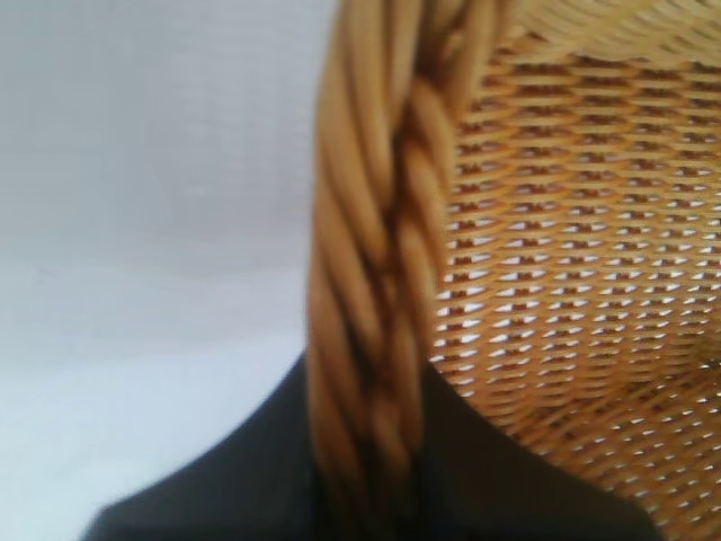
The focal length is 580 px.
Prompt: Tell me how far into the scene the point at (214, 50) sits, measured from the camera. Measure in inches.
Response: 7.8 in

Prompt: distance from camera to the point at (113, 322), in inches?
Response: 8.7 in

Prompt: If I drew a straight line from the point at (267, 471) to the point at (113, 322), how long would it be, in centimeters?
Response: 17.4 cm

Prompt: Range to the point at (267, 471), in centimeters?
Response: 6.9 cm

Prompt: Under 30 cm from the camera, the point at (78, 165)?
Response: yes

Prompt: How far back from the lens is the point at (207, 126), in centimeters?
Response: 20.7 cm

